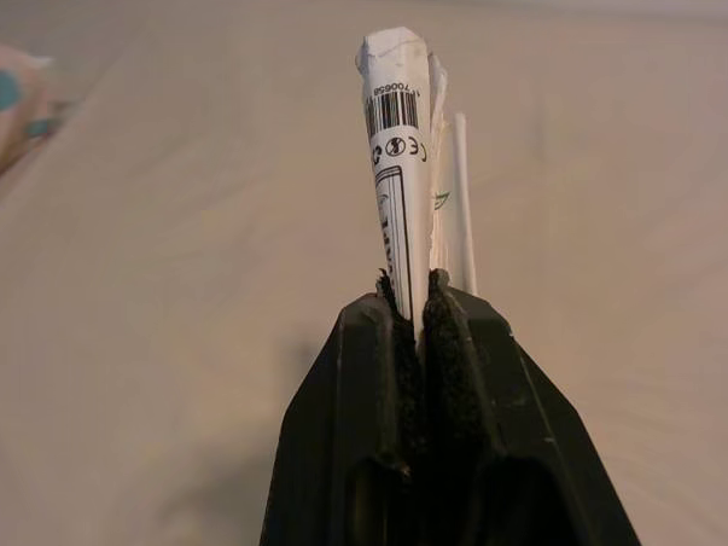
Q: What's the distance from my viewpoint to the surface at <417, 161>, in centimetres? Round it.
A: 10
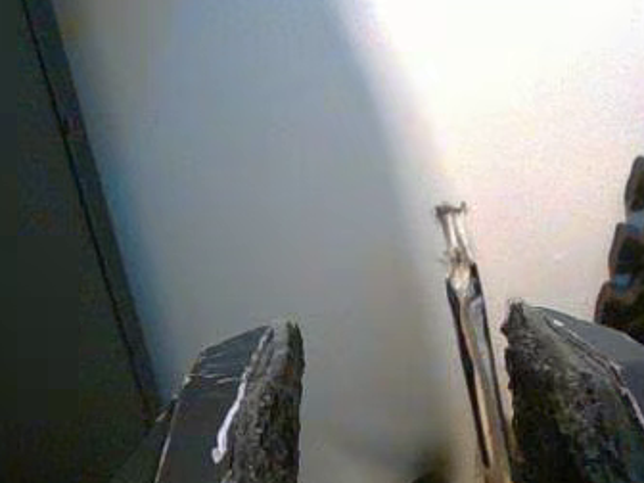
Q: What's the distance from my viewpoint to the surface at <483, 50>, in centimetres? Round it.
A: 49
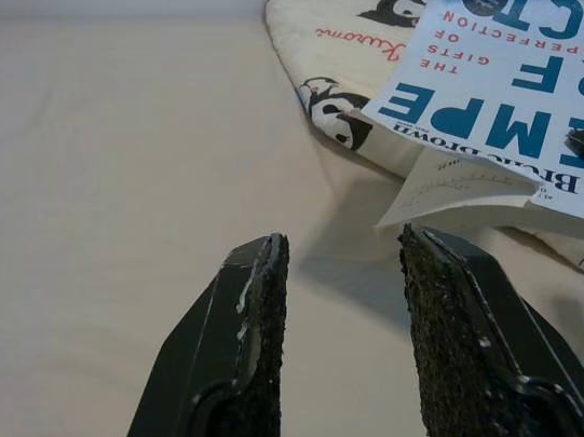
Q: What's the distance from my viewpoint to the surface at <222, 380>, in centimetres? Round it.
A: 6
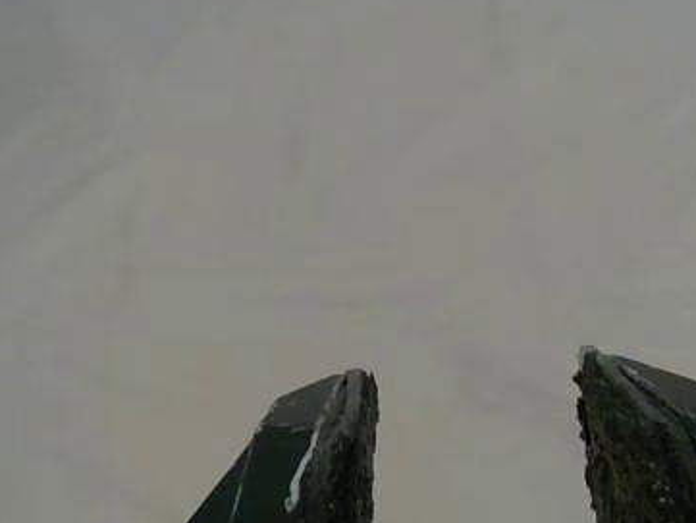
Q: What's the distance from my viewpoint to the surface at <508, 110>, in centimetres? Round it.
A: 55
